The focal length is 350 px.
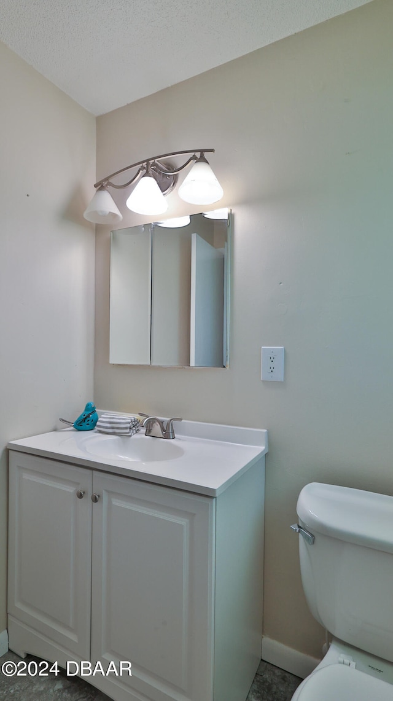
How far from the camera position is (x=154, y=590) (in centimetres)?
100

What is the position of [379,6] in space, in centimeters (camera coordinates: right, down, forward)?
(59, -111, 112)

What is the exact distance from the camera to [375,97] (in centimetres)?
113

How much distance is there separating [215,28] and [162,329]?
3.68 feet

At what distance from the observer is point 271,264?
130 centimetres

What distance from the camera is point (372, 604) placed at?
2.85 ft

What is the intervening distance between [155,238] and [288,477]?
1130mm

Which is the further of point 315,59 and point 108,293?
point 108,293

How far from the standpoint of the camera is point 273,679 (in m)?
1.22

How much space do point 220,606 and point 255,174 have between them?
1.43 m

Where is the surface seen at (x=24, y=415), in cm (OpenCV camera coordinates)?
(-70, 26, 142)

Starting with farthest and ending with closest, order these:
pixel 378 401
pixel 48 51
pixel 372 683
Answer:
pixel 48 51, pixel 378 401, pixel 372 683

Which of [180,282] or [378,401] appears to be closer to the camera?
[378,401]

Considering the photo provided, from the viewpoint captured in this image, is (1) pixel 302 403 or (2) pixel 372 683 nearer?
(2) pixel 372 683

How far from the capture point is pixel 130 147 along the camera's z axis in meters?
1.65

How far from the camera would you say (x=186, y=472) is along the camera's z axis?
100cm

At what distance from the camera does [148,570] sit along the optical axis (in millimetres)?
1008

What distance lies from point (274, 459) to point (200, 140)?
1319 millimetres

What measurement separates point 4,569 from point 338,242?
67.8 inches

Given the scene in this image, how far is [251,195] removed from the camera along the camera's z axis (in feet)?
4.40

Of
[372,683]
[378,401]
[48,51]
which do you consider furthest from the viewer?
[48,51]

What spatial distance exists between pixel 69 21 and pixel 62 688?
2314mm

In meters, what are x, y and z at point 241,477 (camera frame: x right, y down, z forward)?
(0.14, 0.39, 1.08)
